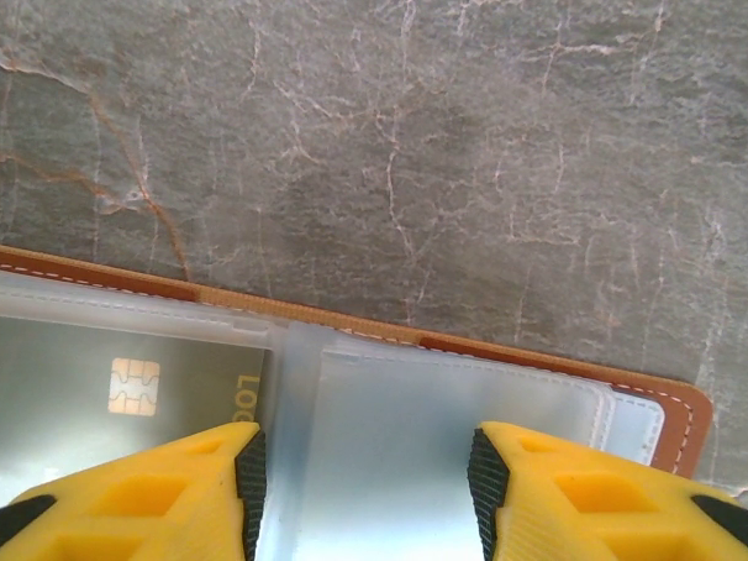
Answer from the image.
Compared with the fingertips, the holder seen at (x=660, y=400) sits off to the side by 2.2 inches right.
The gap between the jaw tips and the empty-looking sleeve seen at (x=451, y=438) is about 0.6 inches.
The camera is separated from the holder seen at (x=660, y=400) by 3.7 inches.
